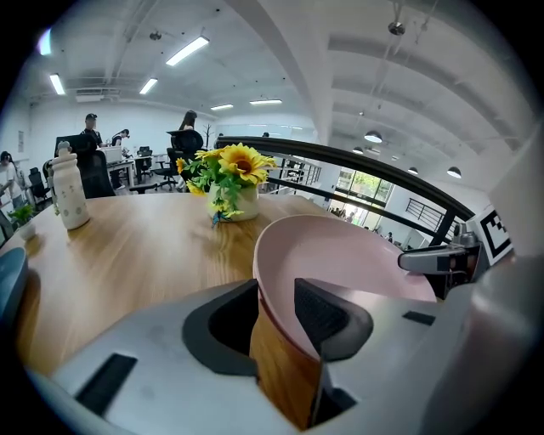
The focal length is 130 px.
Prompt: camera-to-spot at (312, 148) minus camera-to-spot at (236, 271)? A rough figure will do. Answer in a sentence.
Response: The spot at (312, 148) is farther by 43 centimeters.

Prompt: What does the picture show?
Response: A gripper's jaws are at a pink plate by a wooden table with a pot of sunflowers and a white bottle, in an office with people in the background.

Prompt: Tell me how far into the scene the spot at (328, 231) sits, measured from the camera. A rough figure will do. Tell me briefly.
Response: Around 20 centimeters.

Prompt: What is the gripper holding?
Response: The rim of a pink plate is between its jaws, but they look open, so a firm grip isn't clear.

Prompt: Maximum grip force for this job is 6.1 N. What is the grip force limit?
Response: The maximum grip force is 6.1 N.

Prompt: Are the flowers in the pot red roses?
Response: No, they're yellow sunflowers.

